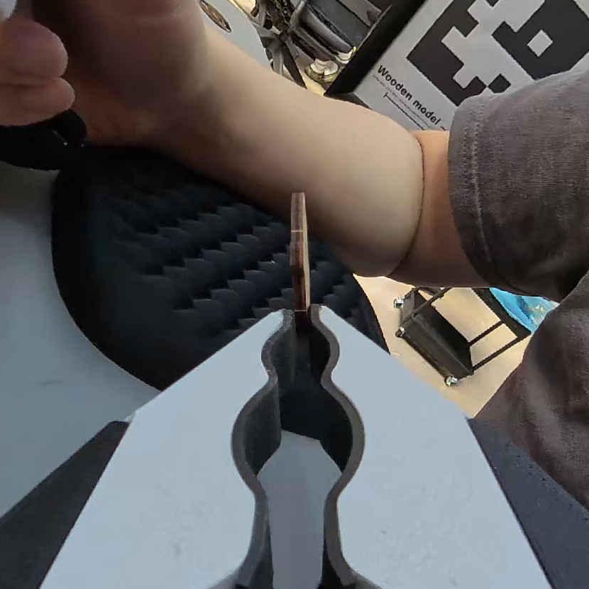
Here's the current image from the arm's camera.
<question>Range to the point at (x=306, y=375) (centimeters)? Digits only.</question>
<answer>21.9</answer>
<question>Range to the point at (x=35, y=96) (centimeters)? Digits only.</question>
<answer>17.1</answer>
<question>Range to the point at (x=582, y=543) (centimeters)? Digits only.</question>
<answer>7.0</answer>
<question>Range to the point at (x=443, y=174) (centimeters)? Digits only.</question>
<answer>35.7</answer>
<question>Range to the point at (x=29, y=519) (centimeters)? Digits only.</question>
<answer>7.6</answer>
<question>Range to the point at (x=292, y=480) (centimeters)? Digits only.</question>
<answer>21.4</answer>
